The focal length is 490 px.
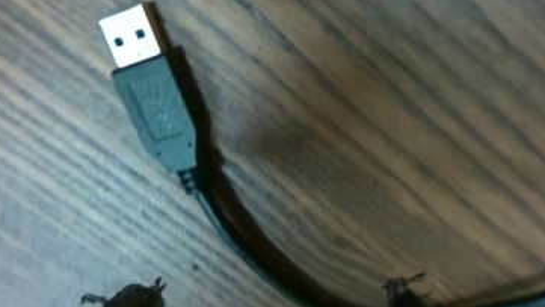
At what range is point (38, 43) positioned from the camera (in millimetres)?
122

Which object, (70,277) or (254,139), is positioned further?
(70,277)

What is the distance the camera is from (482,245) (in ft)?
0.435

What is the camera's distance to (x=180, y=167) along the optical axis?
125 millimetres

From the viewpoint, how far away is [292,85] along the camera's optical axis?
0.396ft

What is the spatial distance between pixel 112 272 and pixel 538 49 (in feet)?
0.422

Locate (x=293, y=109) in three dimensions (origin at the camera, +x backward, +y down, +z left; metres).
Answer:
(-0.123, -0.011, -0.005)

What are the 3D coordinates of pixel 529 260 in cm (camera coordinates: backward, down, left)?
(-13.3, 2.9, -7.0)

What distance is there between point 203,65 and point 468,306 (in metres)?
0.100

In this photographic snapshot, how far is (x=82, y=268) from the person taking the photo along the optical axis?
0.477 feet

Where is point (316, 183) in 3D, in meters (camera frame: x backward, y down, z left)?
(-0.130, 0.008, -0.012)

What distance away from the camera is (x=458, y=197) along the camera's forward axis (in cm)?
12.8

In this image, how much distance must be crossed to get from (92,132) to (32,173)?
0.022 metres

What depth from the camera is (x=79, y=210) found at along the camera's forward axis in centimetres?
13.8

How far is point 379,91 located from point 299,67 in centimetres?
2.1

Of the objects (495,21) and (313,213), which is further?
(313,213)

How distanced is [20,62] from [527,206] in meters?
0.136

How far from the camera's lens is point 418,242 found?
134 millimetres

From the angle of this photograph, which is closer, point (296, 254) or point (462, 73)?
point (462, 73)

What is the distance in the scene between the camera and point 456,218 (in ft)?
0.428

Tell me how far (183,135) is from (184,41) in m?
0.023
